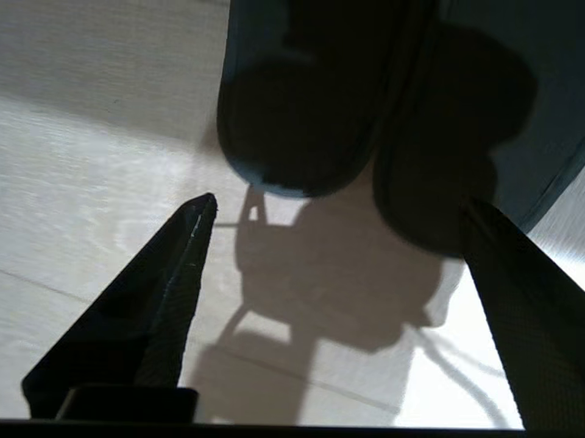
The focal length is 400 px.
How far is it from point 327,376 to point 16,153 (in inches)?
9.31

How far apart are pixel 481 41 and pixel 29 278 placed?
309mm

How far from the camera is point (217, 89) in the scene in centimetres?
20.5

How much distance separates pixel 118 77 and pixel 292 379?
202 mm

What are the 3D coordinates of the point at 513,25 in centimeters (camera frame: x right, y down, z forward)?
(9.2, -8.0, 16.1)

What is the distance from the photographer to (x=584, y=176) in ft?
0.56

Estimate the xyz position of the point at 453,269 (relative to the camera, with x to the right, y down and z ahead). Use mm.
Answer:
(82, 26, 199)

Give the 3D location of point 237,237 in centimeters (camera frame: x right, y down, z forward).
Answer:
(-3.1, 1.0, 22.7)

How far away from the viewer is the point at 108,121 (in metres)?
0.23

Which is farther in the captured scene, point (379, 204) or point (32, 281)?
point (32, 281)

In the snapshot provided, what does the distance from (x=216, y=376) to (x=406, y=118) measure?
0.20 metres

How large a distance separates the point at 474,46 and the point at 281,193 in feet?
0.37

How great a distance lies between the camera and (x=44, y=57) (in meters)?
0.23

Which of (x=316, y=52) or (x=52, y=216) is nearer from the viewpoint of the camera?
(x=316, y=52)

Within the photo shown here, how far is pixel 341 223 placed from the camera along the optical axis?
208mm

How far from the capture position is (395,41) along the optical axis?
7.06 inches

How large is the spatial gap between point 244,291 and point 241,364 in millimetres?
53

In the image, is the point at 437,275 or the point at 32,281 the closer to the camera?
the point at 437,275

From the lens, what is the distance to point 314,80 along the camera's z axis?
0.625 feet

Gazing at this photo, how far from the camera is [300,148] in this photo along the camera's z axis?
0.660ft

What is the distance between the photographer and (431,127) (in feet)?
0.60
